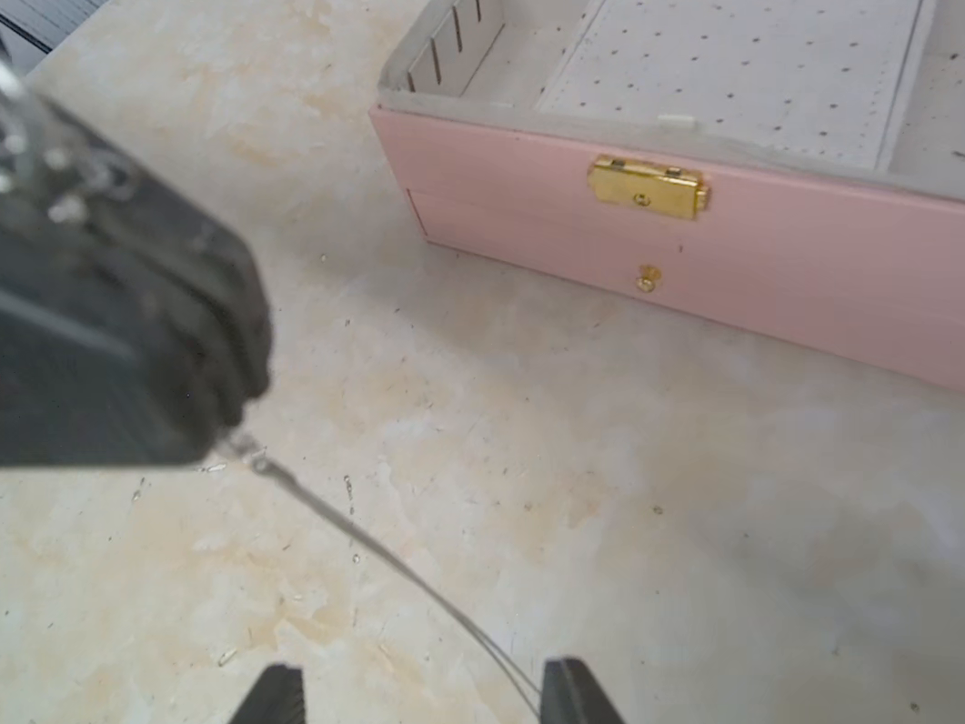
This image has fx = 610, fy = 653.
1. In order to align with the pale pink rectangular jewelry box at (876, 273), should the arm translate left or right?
Right.
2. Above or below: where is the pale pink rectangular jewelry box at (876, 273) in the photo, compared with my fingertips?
Above.
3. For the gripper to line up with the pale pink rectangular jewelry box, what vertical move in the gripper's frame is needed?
2.1 centimetres up.
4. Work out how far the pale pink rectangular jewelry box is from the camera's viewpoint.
Approximately 17.4 centimetres.
